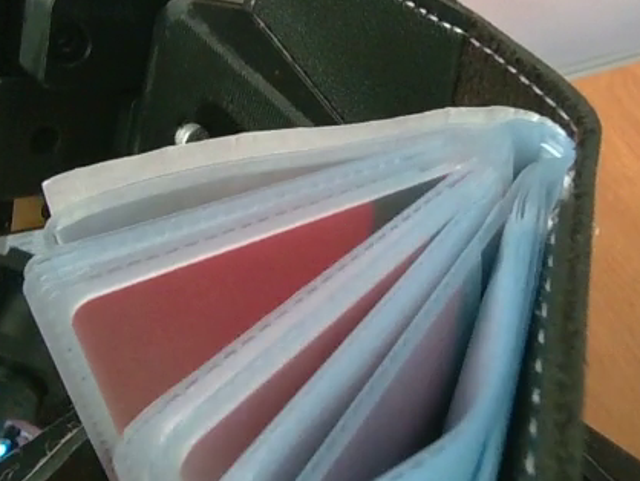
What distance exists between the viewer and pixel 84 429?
0.08 metres

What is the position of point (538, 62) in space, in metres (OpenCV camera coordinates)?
(0.032, -0.026, 0.087)

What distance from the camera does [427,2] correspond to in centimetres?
9.8

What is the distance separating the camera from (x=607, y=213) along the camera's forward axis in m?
0.52

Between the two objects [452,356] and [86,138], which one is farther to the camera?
[86,138]

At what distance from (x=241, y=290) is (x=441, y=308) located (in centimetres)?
2.3

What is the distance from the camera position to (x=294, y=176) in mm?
75

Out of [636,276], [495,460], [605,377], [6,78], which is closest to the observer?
[495,460]

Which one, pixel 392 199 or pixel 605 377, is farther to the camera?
pixel 605 377

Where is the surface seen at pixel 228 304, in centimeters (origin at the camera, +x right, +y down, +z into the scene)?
(-1.1, 0.7, 7.0)

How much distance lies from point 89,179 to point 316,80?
58 mm

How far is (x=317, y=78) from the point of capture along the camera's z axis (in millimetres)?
117

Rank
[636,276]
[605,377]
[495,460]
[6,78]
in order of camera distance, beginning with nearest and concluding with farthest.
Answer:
[495,460], [6,78], [605,377], [636,276]

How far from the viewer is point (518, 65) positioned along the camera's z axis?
8.9 cm

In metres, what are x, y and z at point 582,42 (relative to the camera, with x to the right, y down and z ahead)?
(0.316, -0.238, 0.713)

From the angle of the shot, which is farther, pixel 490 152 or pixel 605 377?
pixel 605 377

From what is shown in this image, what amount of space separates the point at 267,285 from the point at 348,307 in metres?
0.01

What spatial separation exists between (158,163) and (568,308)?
50mm

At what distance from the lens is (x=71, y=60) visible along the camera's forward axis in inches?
4.24

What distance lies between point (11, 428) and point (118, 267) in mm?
456

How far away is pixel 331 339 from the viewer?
0.211 ft

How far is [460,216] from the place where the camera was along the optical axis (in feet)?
0.24

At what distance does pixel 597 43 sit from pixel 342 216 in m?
0.77
